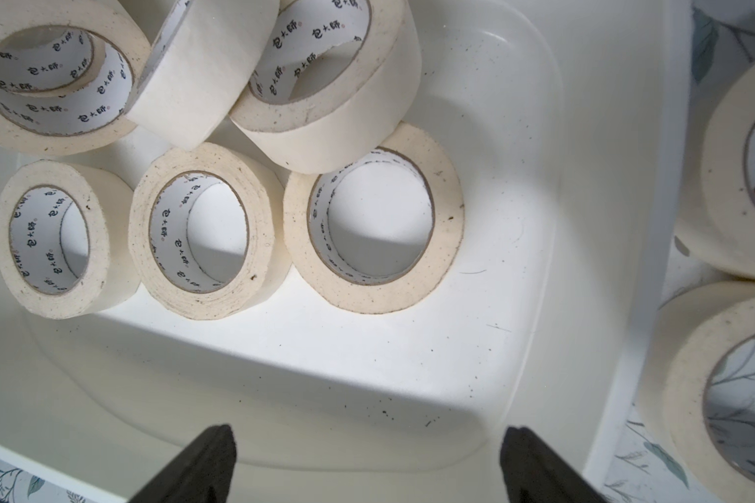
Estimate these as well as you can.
Question: After going 0.11 m forward, am I still short of the roll at column 51, row 192?
Answer: Yes

Question: how much sideways and how much vertical for the gripper to target the roll at column 51, row 192
(Unit: meters) Count right and down as positive.
Answer: -0.270, -0.009

